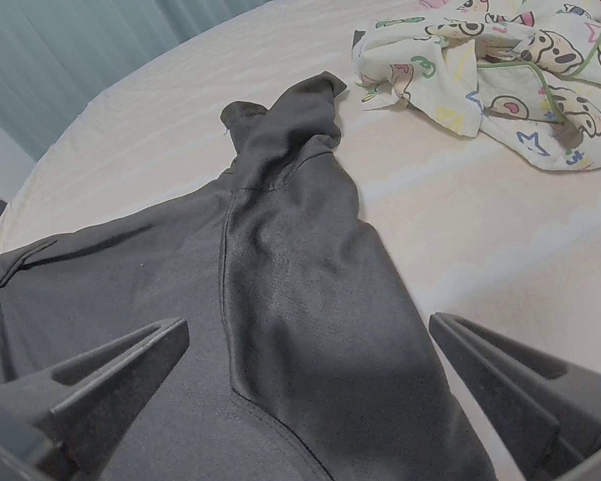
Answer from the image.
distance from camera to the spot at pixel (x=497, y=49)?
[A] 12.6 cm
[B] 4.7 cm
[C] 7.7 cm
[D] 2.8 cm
A
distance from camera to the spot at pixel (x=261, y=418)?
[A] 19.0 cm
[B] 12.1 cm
B
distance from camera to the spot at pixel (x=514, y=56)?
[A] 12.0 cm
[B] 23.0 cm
A
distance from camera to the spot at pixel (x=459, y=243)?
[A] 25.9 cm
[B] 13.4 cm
B
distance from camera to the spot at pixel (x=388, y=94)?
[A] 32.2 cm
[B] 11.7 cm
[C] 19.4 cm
C
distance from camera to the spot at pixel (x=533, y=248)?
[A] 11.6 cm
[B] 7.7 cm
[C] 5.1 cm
A
